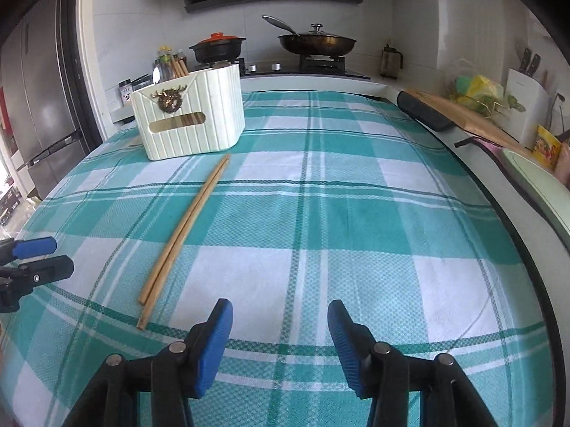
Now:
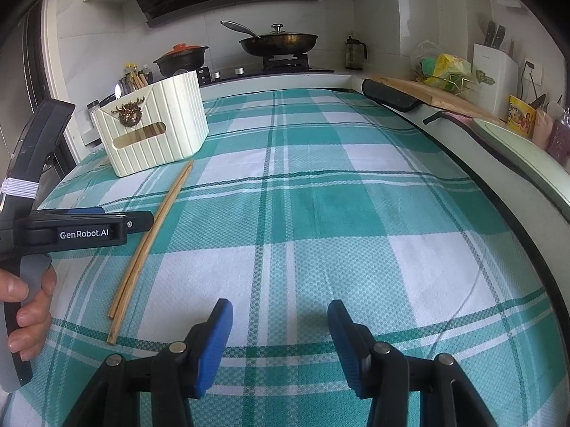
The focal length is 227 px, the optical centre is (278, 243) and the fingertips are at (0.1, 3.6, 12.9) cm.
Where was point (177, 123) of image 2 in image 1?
[217, 115]
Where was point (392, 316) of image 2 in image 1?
[409, 330]
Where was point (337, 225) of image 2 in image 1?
[368, 239]
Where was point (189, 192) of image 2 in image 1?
[226, 186]
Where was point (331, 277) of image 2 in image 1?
[360, 288]
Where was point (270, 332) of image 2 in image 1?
[301, 332]
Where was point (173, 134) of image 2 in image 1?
[212, 126]
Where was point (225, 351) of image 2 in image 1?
[257, 347]
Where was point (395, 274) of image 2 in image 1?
[415, 292]
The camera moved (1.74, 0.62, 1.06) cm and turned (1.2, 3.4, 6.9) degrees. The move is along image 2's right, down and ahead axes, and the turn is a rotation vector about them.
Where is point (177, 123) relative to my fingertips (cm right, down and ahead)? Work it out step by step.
Match in image 1: (217, 115)
Lens distortion: too large to triangulate
Depth by eye ≈ 24.9 cm
Right of the camera ≈ -13.5 cm
Down from the camera ≈ -16.0 cm
Offset = (right, down, depth) - fingertips = (-13.5, -16.0, 24.9) - (0.1, 3.6, 12.9) = (-13.6, -19.6, 12.0) cm
Between the fingers? no
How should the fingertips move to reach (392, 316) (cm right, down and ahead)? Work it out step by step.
Match in image 1: (409, 330)
Lens distortion: too large to triangulate
Depth by eye ≈ 11.6 cm
Right of the camera ≈ 6.7 cm
Down from the camera ≈ 4.3 cm
Offset = (right, down, depth) - fingertips = (6.7, 4.3, 11.6) - (0.1, 3.6, 12.9) = (6.6, 0.7, -1.3) cm
Between the fingers? no
